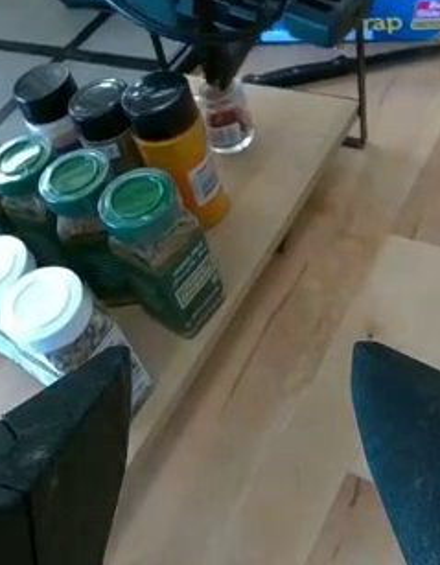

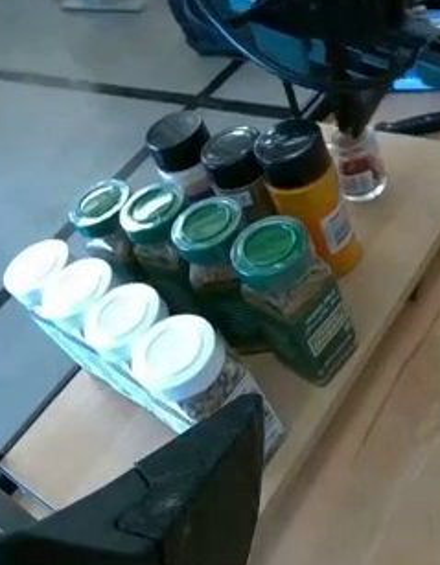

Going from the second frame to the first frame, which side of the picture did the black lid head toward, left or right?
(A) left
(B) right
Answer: A
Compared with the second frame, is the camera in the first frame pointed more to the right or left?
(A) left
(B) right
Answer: B
